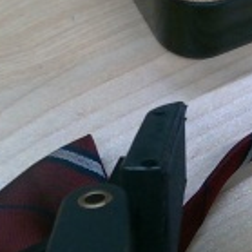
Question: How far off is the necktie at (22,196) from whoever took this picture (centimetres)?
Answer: roughly 12.5 centimetres

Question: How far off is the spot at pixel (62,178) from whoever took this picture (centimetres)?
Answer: roughly 12.3 centimetres

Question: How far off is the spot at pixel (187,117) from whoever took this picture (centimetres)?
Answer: roughly 14.2 centimetres

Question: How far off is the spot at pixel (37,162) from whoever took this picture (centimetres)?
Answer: roughly 12.9 centimetres

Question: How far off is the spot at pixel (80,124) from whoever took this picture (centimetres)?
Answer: roughly 14.5 centimetres

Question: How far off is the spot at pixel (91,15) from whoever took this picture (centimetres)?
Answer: roughly 16.9 centimetres

